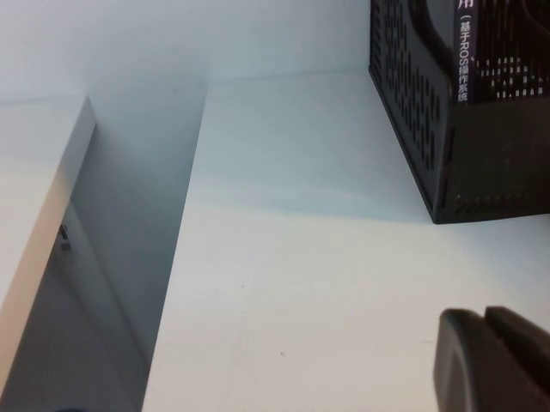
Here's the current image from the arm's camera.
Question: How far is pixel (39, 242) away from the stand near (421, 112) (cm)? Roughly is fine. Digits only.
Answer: 33

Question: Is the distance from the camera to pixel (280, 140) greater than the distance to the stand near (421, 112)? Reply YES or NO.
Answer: YES

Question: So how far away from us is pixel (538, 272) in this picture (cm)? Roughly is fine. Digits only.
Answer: 34

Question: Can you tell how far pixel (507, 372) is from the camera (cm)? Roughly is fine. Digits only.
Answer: 8

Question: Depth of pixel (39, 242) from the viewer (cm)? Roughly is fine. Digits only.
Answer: 44

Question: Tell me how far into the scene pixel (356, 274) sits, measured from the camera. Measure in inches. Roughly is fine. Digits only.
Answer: 14

